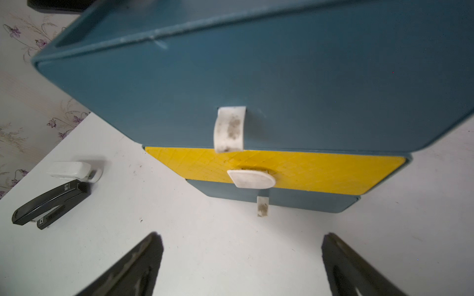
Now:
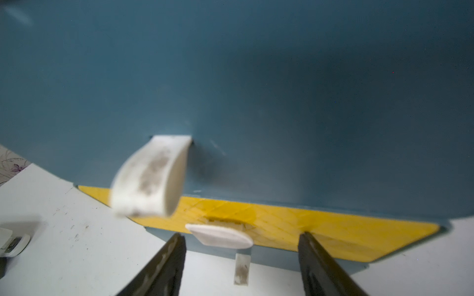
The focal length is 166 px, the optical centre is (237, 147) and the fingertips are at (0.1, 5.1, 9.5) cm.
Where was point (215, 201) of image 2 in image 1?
[251, 151]
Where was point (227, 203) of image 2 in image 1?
[259, 153]
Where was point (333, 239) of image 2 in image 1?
[334, 177]
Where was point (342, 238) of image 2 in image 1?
[340, 175]
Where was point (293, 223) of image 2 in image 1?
[305, 167]
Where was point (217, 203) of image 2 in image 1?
[251, 154]
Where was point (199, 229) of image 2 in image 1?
[237, 173]
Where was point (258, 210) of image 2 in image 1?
[280, 157]
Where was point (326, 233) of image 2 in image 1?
[329, 173]
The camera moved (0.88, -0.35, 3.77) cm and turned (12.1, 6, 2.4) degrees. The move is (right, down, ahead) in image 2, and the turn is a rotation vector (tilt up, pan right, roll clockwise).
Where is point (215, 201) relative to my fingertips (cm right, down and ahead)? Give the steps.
Match in image 1: (251, 151)
Lens distortion: small, but non-square pixels can throw off triangulation
Depth: about 8.6 cm
Right of the camera: about -1.1 cm
Down from the camera: about 2.6 cm
From the fingertips = (right, down, depth) - fingertips = (-1.1, 2.6, 8.6) - (0.1, 5.1, 9.5) = (-1.2, -2.5, -0.9) cm
Between the fingers? no
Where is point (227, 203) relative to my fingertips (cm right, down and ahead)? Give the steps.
Match in image 1: (259, 153)
Lens distortion: small, but non-square pixels can throw off triangulation
Depth: about 8.6 cm
Right of the camera: about -0.5 cm
Down from the camera: about 2.7 cm
From the fingertips = (right, down, depth) - fingertips = (-0.5, 2.7, 8.6) - (0.1, 5.1, 9.5) = (-0.6, -2.4, -0.9) cm
Between the fingers? no
